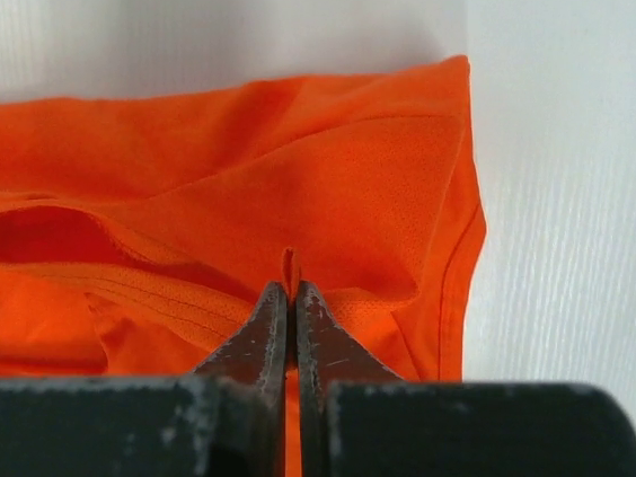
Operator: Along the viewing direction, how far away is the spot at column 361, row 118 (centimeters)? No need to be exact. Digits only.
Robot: 22
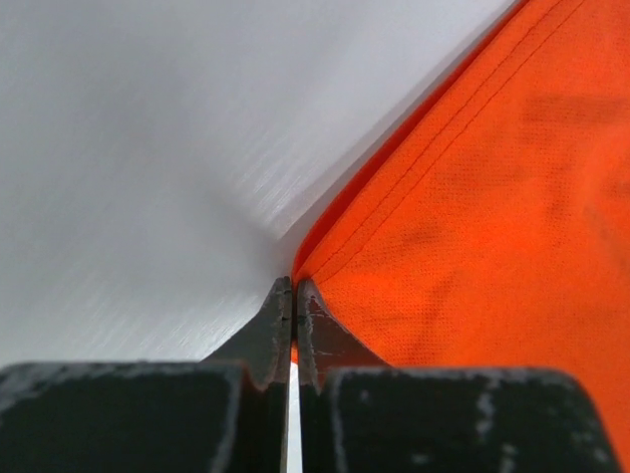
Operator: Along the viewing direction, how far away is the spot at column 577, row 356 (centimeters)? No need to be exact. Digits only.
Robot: 20
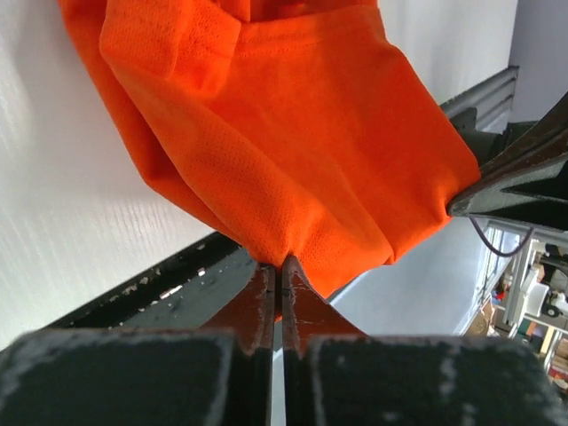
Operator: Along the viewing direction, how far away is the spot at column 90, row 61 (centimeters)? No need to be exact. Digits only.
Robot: 16
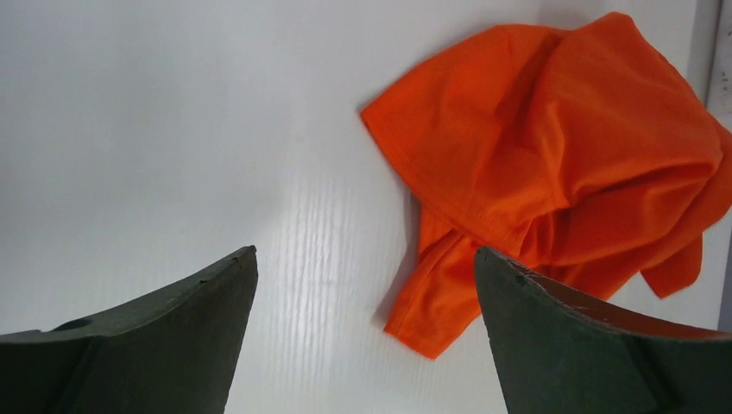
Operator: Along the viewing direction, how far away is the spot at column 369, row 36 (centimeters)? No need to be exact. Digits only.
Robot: 24
